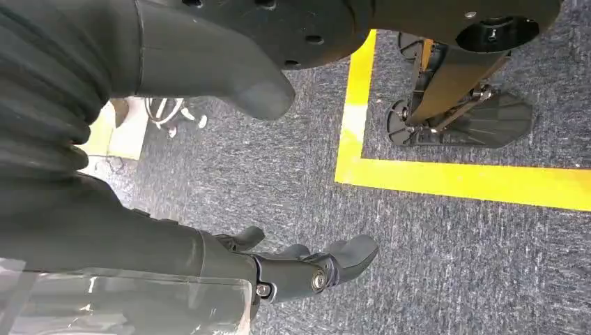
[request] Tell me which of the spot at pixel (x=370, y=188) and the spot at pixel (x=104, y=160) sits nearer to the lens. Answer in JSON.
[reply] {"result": "spot at pixel (x=370, y=188)"}
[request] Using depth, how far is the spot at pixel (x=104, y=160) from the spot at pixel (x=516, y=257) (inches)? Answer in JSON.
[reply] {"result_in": 71.9}
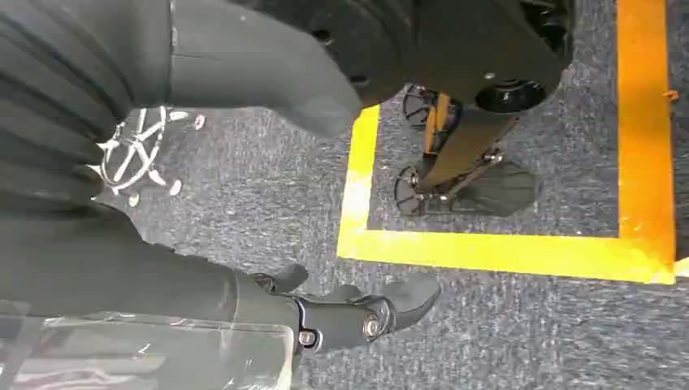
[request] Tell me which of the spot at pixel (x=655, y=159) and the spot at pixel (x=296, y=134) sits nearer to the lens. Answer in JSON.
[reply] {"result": "spot at pixel (x=655, y=159)"}
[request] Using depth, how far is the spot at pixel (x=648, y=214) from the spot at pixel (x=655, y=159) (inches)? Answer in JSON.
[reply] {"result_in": 3.4}
